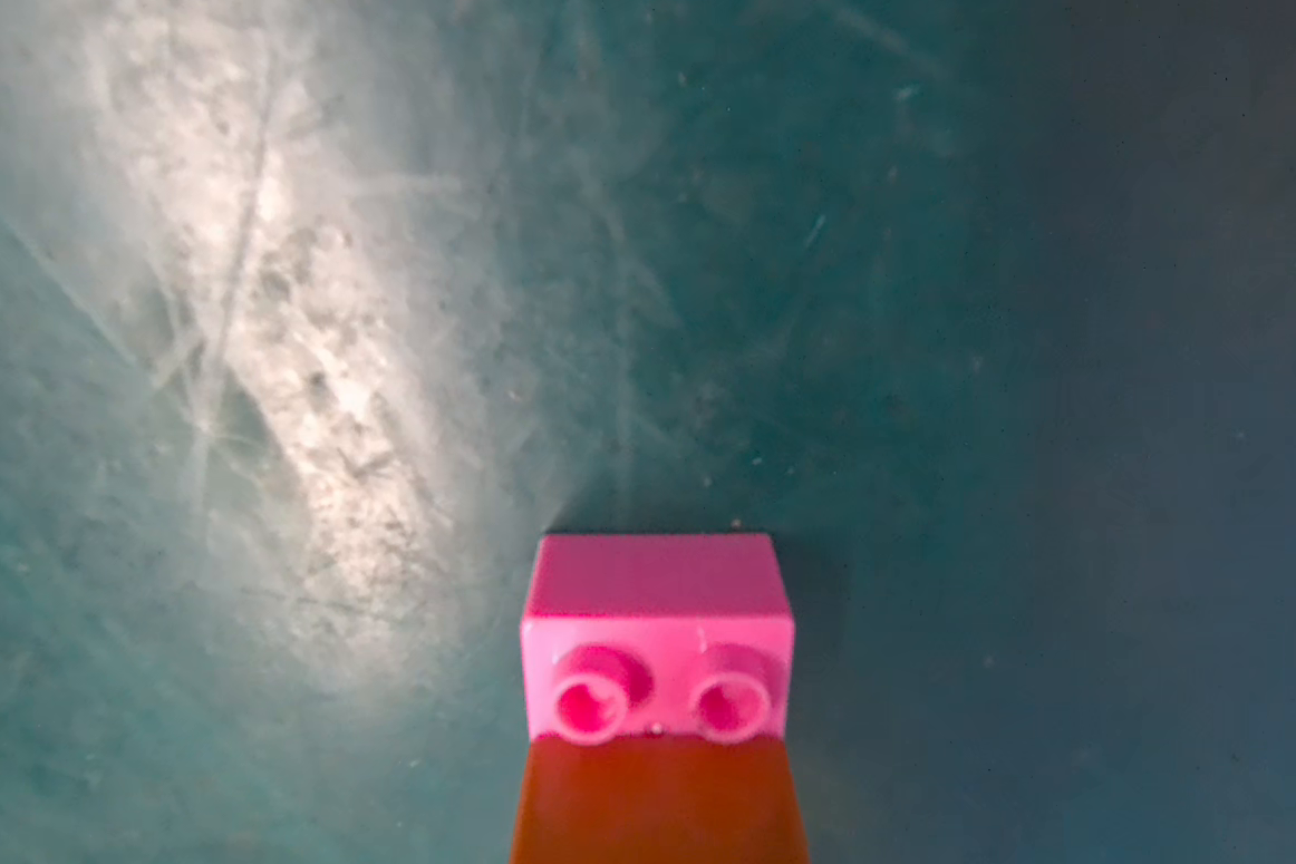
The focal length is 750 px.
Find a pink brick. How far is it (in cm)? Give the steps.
Pixel: (654, 619)
Edge pixels: (521, 639), (792, 637)
Size in pixels = √((792 - 521)² + (639 - 637)²) = 271 px
Real size ≈ 3.0 cm
Depth = focal length · real size / size in pixels = 750 · 3.0 / 271 = 8.3 cm
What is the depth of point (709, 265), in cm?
8.7
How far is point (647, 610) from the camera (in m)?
0.084
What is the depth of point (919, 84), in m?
0.079
